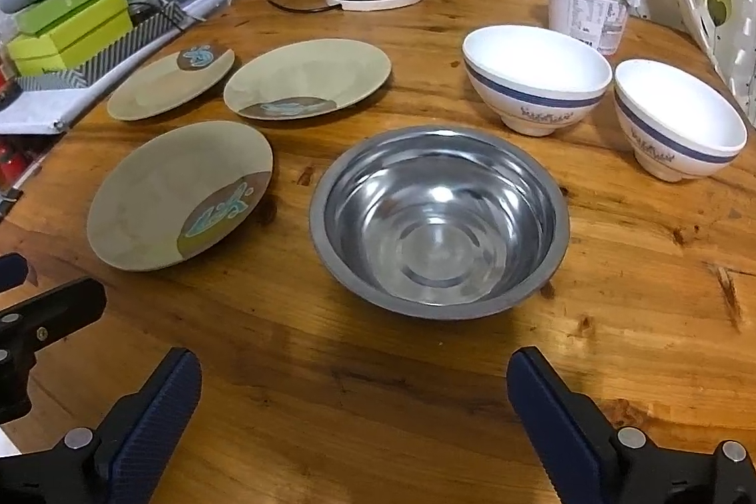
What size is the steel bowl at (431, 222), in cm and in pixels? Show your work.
Real span ~ 12.8 cm
Opposite edges: (309, 211), (569, 235)
Apparent span = sqrt((569 - 309)**2 + (235 - 211)**2) = 261 px
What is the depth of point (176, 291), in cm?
23.2
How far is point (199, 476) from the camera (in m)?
0.16
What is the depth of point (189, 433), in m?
0.17
